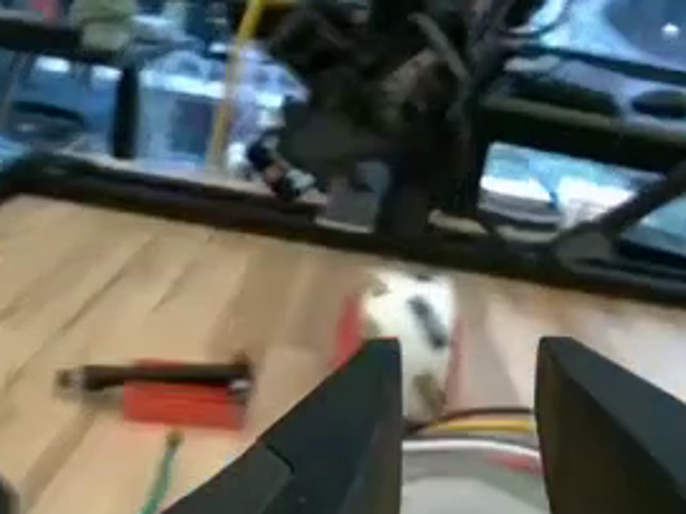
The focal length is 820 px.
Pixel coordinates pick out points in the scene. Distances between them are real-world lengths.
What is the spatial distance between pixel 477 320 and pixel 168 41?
6.255 ft

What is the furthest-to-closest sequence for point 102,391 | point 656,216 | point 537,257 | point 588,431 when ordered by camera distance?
point 656,216 → point 537,257 → point 102,391 → point 588,431

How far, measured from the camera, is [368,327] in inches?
17.21

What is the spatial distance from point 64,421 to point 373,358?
38.5 centimetres

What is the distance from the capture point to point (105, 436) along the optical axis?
0.433 m

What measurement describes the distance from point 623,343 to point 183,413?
385 millimetres

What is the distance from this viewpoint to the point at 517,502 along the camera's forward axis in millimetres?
314

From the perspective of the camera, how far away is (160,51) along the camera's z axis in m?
2.276

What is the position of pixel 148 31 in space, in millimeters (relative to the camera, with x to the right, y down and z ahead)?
(-542, -628, 2282)

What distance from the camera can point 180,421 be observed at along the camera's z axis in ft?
1.490

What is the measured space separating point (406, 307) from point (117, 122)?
212.5 centimetres

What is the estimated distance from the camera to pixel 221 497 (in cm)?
6.4

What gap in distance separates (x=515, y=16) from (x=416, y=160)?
8.48 inches

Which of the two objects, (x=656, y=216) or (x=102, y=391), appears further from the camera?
(x=656, y=216)

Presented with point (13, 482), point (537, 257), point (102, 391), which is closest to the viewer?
point (13, 482)

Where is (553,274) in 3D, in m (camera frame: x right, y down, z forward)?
(0.201, 0.017, 0.778)

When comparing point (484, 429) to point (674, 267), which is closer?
point (484, 429)

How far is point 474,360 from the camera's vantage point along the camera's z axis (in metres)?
0.593

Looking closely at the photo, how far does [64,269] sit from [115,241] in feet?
0.271

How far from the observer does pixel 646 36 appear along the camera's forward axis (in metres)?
3.516

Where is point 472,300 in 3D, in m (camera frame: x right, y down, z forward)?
(0.113, 0.037, 0.713)

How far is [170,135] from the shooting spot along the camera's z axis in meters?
3.392

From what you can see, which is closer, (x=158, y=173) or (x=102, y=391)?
(x=102, y=391)
